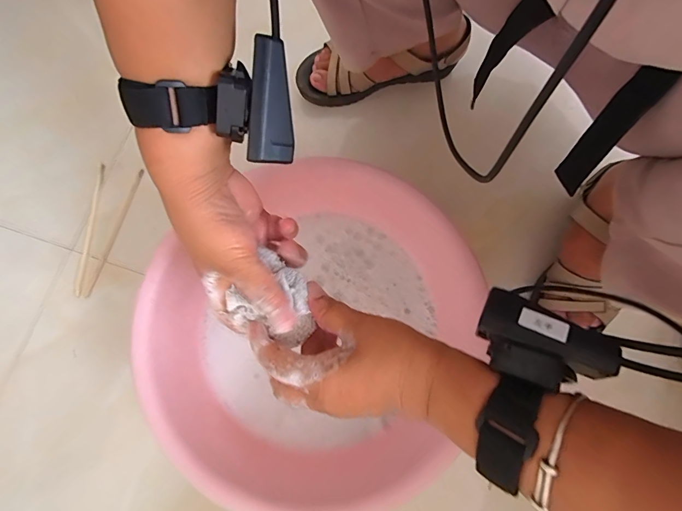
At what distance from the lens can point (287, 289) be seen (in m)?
0.264

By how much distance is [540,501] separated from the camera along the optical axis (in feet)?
0.582

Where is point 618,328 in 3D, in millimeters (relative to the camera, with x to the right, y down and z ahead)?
(317, 83, 427)

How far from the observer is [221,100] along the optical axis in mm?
211

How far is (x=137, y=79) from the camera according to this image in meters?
0.204

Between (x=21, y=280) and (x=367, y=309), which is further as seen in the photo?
(x=21, y=280)

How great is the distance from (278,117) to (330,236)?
24.4cm

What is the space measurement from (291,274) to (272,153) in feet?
0.292

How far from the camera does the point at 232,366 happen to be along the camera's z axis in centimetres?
44.6

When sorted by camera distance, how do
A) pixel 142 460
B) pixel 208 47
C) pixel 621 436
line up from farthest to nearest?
pixel 142 460 → pixel 208 47 → pixel 621 436

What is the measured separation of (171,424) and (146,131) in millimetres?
271

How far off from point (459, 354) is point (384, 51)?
36.5cm

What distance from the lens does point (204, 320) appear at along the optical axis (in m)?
0.454

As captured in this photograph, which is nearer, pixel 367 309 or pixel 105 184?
pixel 367 309

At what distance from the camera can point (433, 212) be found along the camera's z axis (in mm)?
393

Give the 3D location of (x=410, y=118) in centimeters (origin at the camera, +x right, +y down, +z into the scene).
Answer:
(10.5, -20.8, 56.9)

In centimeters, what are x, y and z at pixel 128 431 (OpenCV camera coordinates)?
(-27.4, 22.7, 48.3)

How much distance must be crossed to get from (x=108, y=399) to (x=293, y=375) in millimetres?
386

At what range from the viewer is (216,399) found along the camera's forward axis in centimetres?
41.7

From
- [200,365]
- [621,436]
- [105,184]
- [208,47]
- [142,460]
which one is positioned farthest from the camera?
[105,184]

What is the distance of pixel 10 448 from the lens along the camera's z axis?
0.470 m

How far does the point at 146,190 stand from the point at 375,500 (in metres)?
0.487

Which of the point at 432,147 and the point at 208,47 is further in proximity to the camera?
the point at 432,147
